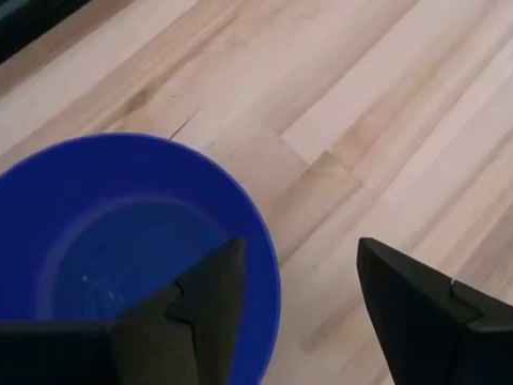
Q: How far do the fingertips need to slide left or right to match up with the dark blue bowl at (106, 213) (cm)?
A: Around 8.9 centimetres left.
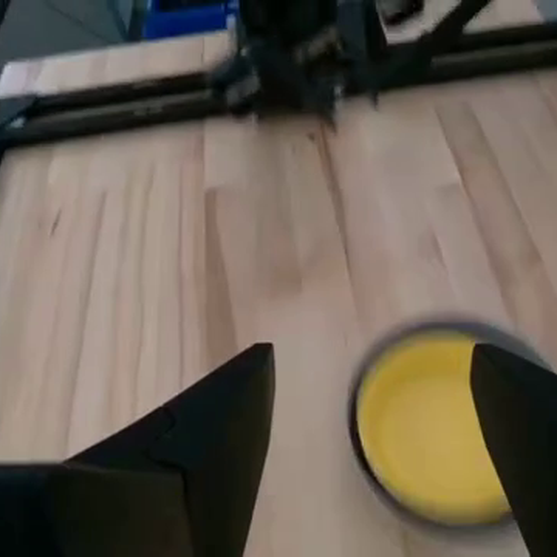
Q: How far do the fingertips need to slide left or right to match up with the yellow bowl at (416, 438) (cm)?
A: Around 5.1 centimetres right.
